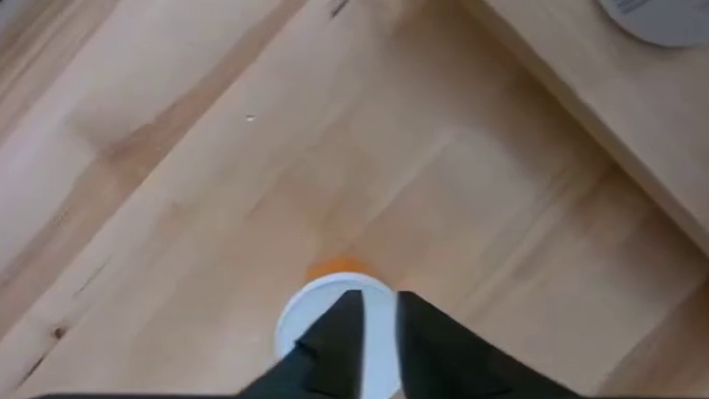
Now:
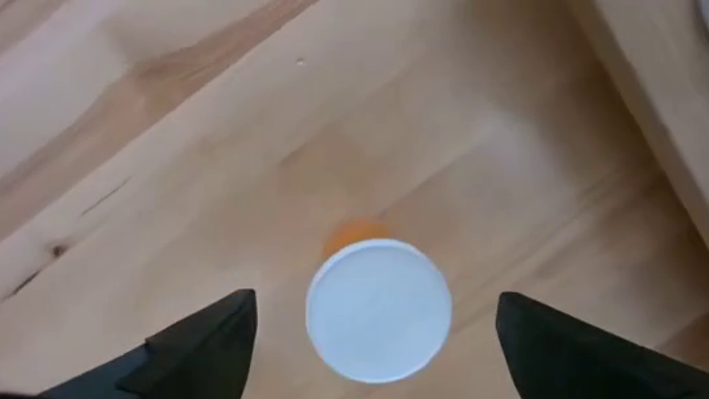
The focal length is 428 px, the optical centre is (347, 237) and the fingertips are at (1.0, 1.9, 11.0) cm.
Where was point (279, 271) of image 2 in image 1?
[261, 320]
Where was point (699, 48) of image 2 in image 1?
[608, 35]
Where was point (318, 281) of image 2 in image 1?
[280, 326]
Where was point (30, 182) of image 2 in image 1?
[24, 274]
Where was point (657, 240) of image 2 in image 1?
[630, 218]
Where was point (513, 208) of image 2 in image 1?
[480, 214]
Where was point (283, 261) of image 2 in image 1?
[264, 309]
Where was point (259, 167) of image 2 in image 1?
[229, 223]
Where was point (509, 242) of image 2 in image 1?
[483, 249]
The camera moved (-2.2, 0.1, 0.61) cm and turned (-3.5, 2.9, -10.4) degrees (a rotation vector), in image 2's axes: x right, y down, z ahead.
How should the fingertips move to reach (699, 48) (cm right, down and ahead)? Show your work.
In image 1: (608, 35)
Lens distortion: small
Without the rotation = (608, 35) rotated by (3.5, -2.9, 10.4) degrees = (620, 58)
Parallax in x = 620 - 699 = -79 px
Pixels from centre = 620 - 347 = 273 px
Depth = (focal length * move right - pixels from centre * move ahead) / parallax = (428 * (-2.2) - 273 * 0.61) / (-79) = (-941.6 - 166.53) / (-79) = -1108.13 / (-79) = 14.0 cm
Right of the camera ≈ 11.7 cm
Down from the camera ≈ -6.3 cm
From the fingertips = (right, down, depth) - fingertips = (11.7, -6.3, 14.0) - (1.0, 1.9, 11.0) = (10.7, -8.2, 3.0) cm
Would closing now pinch that exact spot? no
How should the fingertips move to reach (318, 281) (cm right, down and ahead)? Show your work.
In image 1: (280, 326)
Lens distortion: small
Without the rotation = (280, 326) rotated by (3.5, -2.9, 10.4) degrees = (246, 284)
Parallax in x = 246 - 318 = -72 px
Pixels from centre = 246 - 347 = -101 px
Depth = (focal length * move right - pixels from centre * move ahead) / parallax = (428 * (-2.2) - (-101) * 0.61) / (-72) = (-941.6 - (-61.61)) / (-72) = -879.99 / (-72) = 12.2 cm
Right of the camera = (x - centre x) * depth / focal length = (318 - 347) * 12.2 / 428 = -0.8 cm
Down from the camera = (y - centre y) * depth / focal length = (281 - 237) * 12.2 / 428 = 1.3 cm
From the fingertips = (right, down, depth) - fingertips = (-0.8, 1.3, 12.2) - (1.0, 1.9, 11.0) = (-1.8, -0.6, 1.2) cm
Would closing now pinch that exact spot? maybe
